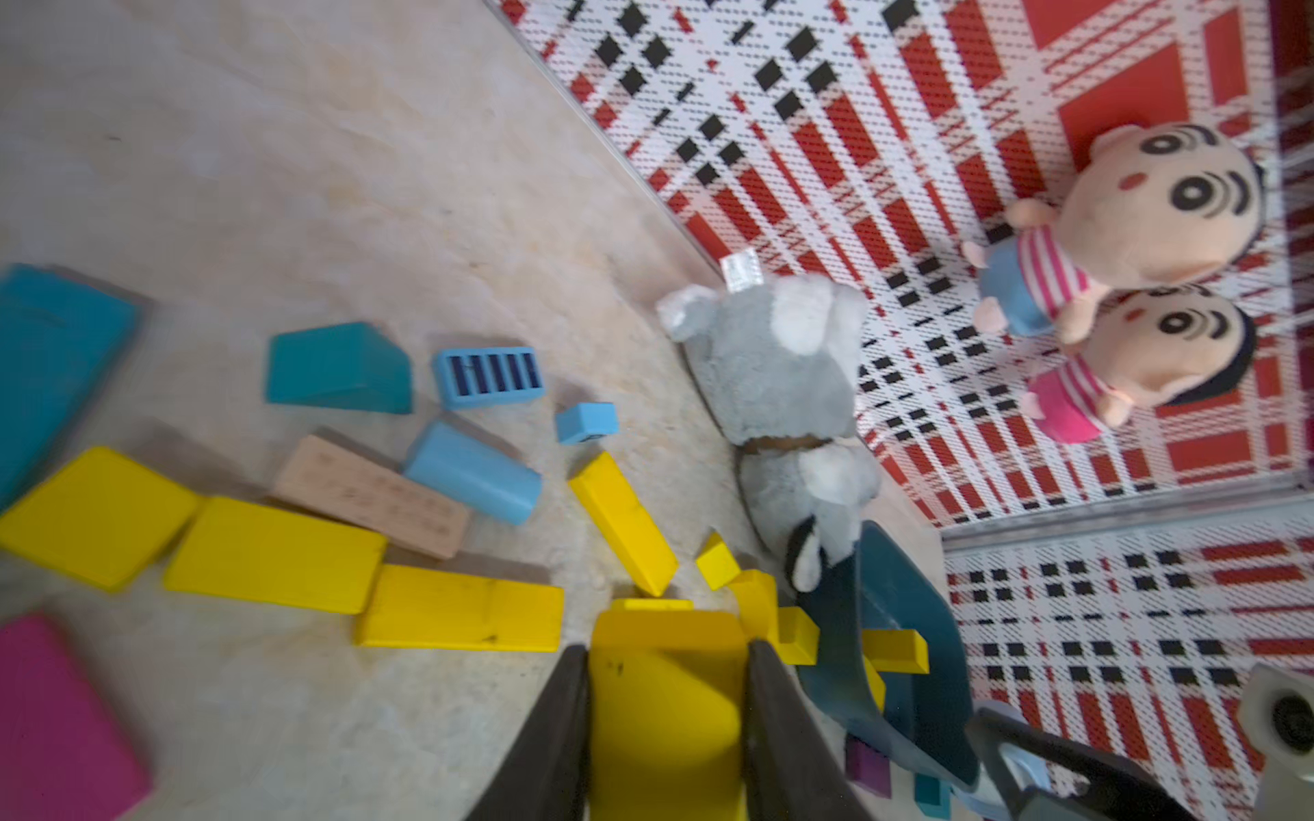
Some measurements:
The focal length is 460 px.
I'd like the real length of the short yellow brick at [431, 608], please.
=> approximately 8.9 cm
Out of the yellow block at [257, 554] and the pink block at [864, 762], which is closer in?
=> the yellow block
